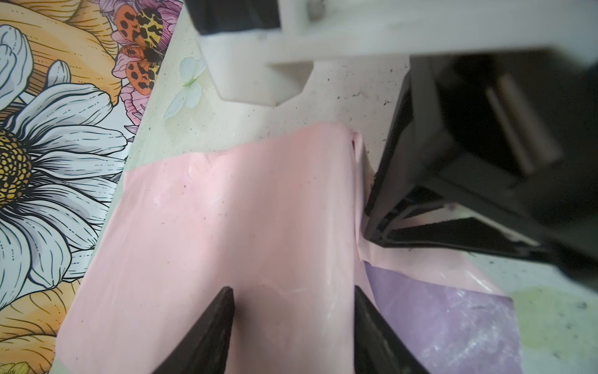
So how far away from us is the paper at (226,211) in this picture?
The paper at (226,211) sits about 0.112 metres away.

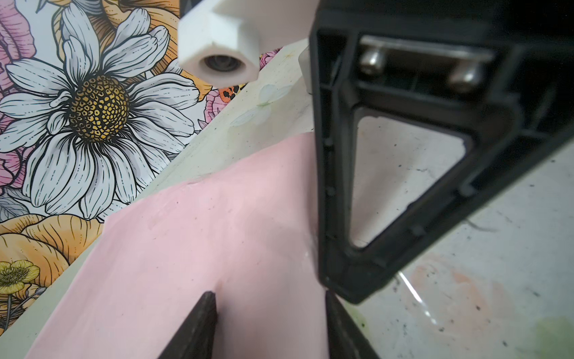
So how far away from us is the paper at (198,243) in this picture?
The paper at (198,243) sits about 0.121 metres away.

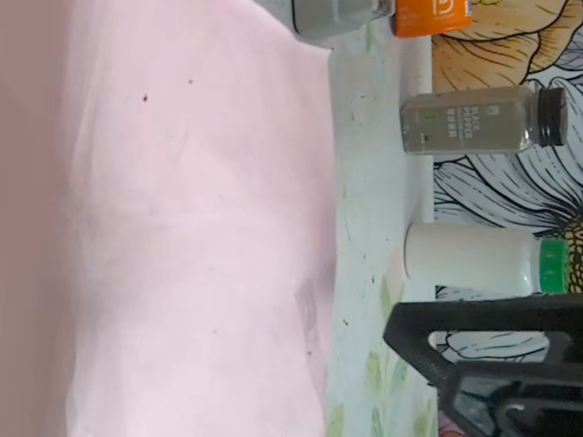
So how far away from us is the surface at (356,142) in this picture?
The surface at (356,142) sits about 0.482 metres away.

